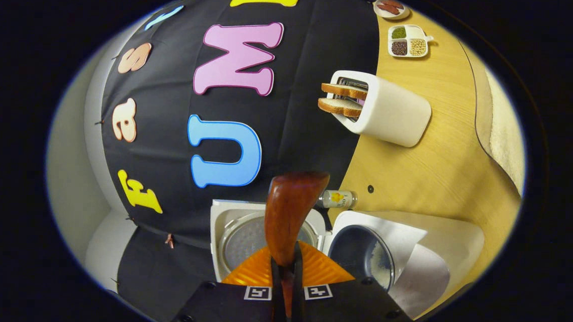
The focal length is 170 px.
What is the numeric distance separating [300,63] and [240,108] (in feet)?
0.912

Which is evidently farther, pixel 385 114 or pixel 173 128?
pixel 173 128

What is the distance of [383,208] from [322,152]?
33.1cm

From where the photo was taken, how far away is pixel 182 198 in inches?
23.98

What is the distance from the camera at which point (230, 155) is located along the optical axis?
60.0 cm

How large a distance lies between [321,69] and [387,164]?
0.406m

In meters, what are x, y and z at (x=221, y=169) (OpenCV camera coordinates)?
(-0.262, 0.036, 0.610)

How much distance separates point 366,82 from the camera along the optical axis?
221 mm

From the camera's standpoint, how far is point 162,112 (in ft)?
1.609

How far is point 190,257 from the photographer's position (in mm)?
618

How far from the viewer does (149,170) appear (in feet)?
1.880

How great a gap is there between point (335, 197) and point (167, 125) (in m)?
0.718

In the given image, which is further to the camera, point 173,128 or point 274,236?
point 173,128

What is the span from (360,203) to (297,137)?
0.346m

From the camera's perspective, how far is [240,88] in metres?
0.489

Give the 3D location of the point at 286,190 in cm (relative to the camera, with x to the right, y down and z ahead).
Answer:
(0.0, 1.5, 7.3)

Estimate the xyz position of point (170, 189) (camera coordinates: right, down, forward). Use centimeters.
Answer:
(-54.8, 14.3, 60.0)

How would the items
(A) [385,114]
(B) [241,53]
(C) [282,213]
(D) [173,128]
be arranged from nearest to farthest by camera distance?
(C) [282,213] < (A) [385,114] < (B) [241,53] < (D) [173,128]

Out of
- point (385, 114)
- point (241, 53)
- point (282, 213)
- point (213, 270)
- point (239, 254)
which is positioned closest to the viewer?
point (282, 213)

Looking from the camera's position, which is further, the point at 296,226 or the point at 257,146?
the point at 257,146

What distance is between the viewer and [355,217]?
0.778 feet

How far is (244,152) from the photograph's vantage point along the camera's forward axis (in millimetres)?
596

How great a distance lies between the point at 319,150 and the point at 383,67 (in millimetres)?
429
